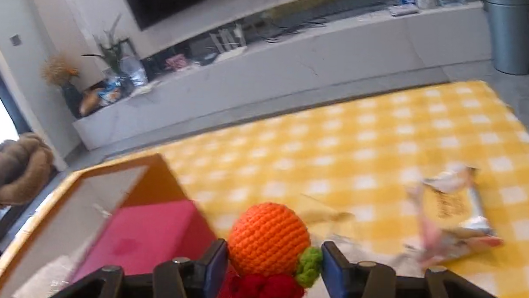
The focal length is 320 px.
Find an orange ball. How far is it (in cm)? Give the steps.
Position in the image: (267, 242)
Edge pixels: (228, 243), (309, 235)
Apparent size = √((309 − 228)² + (243 − 235)²) = 81 px
Actual size ≈ 3.4 cm
Depth = focal length × actual size ÷ apparent size = 320 × 3.4 ÷ 81 = 13.4 cm
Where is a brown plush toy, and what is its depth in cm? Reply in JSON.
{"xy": [20, 166], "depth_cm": 23.3}
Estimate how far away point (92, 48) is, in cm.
225.8
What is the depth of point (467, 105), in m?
0.455
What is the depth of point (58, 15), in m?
2.119
